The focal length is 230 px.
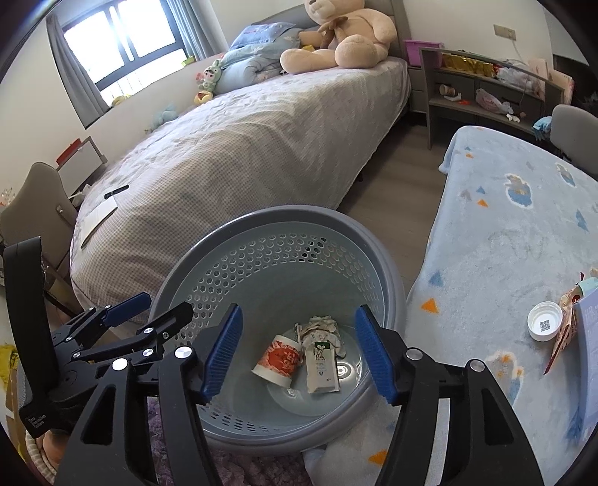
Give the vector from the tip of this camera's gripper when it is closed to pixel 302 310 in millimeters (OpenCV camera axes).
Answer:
(3, 69, 271)

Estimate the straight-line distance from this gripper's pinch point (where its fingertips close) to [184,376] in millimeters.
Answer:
78

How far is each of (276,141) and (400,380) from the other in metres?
0.55

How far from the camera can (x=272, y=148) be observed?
51.3cm

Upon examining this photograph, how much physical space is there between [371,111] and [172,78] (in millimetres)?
1645

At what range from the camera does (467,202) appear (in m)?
0.23

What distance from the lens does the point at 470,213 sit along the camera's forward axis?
220 mm

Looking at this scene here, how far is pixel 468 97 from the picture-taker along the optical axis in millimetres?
823

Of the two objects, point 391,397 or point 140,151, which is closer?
point 391,397

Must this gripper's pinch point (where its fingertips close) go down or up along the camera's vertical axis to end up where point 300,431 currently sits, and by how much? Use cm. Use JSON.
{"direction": "down", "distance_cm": 7.9}

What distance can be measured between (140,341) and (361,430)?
0.542ft

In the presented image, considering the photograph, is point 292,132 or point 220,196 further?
point 292,132

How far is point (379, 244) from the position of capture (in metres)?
0.20

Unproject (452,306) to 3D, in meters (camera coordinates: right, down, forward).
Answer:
(0.135, 0.050, 0.166)

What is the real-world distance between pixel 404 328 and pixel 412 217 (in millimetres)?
768

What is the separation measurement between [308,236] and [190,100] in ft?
6.19

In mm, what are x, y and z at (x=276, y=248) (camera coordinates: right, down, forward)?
(-32, -3, 314)

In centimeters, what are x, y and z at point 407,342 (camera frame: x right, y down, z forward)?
(8.7, 7.4, 16.2)

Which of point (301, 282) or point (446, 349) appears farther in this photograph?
point (301, 282)

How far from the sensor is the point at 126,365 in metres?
0.06

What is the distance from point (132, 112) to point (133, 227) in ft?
5.18

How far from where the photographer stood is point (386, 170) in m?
1.03

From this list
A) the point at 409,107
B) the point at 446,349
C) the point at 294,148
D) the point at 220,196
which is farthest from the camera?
the point at 409,107

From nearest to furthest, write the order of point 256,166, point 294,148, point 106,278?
point 106,278 < point 256,166 < point 294,148

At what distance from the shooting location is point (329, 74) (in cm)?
73.8

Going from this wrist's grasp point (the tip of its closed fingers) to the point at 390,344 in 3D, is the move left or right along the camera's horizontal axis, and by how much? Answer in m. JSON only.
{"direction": "right", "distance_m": 0.036}

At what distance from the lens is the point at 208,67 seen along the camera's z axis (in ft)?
3.94
